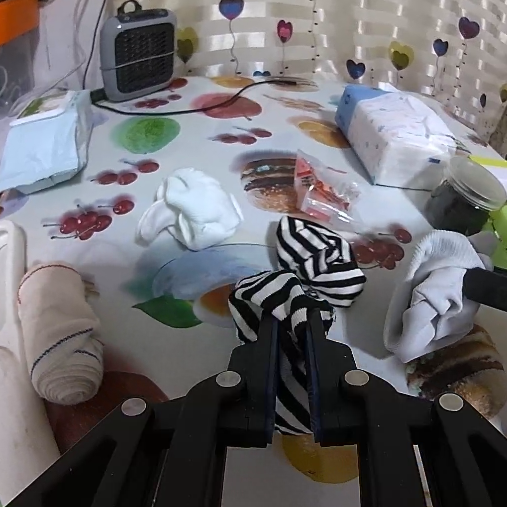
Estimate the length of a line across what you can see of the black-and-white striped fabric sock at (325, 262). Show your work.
Actual size ≈ 7.0 cm
Endpoints: (278, 227), (362, 289)
Apparent size = √((362 − 278)² + (289 − 227)²) = 104 px
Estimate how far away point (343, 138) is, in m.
0.364
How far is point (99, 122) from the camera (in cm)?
32.7
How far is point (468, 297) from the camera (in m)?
0.149
